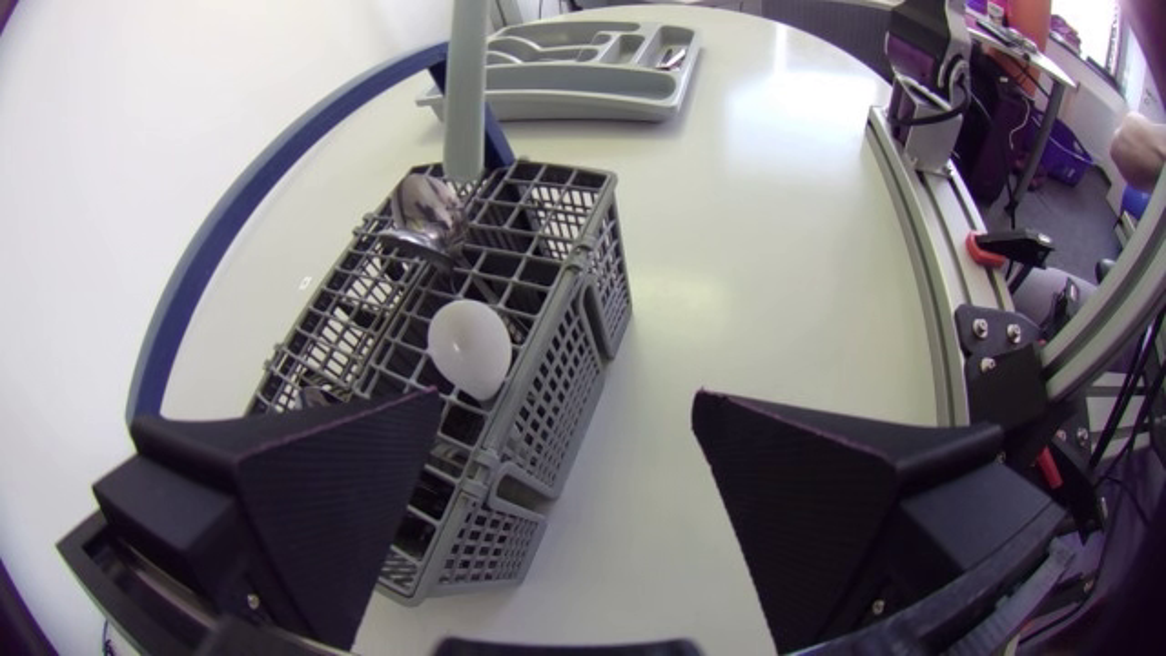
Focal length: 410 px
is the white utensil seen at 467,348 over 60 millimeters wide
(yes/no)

No.

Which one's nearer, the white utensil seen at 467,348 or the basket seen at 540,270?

The white utensil.

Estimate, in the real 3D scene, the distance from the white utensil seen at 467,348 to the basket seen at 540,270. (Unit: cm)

6.1 centimeters.

